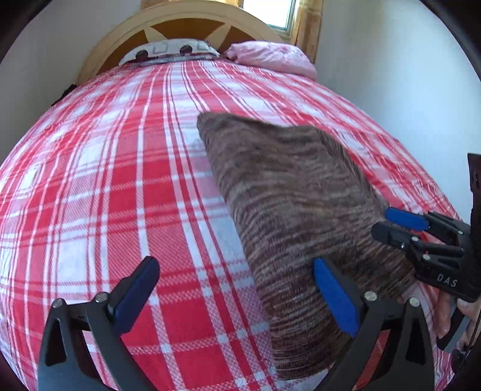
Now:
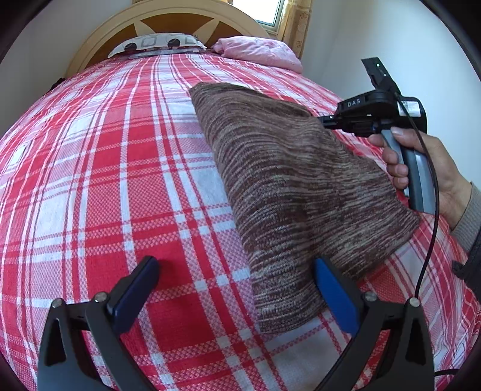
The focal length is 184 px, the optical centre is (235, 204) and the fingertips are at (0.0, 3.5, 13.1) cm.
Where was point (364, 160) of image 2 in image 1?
[379, 199]
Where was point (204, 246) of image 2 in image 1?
[225, 303]
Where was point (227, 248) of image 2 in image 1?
[247, 304]
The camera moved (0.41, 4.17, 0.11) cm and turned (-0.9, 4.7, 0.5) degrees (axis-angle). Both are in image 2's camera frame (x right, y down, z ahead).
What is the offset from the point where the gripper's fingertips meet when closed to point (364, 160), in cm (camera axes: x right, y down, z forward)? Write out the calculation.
Same point in image 1: (379, 199)
Lens distortion: too large to triangulate
Depth ≈ 18.1 cm
Right of the camera ≈ 15.9 cm
Down from the camera ≈ -5.5 cm
Offset = (right, down, depth) − fingertips = (15.9, -5.5, 18.1) − (0.0, 3.5, 13.1) = (15.9, -9.0, 5.0) cm
Is that point where the fingertips would close? no
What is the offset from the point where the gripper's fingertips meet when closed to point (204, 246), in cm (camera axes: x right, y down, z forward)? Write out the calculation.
Same point in image 1: (225, 303)
Lens distortion: too large to triangulate
Depth ≈ 11.8 cm
Right of the camera = (x − centre x) × depth / focal length = (204 − 235) × 11.8 / 184 = -2.0 cm
Down from the camera = (y − centre y) × depth / focal length = (246 − 204) × 11.8 / 184 = 2.7 cm
Offset = (right, down, depth) − fingertips = (-2.0, 2.7, 11.8) − (0.0, 3.5, 13.1) = (-2.0, -0.8, -1.3) cm
Is that point where the fingertips would close? maybe
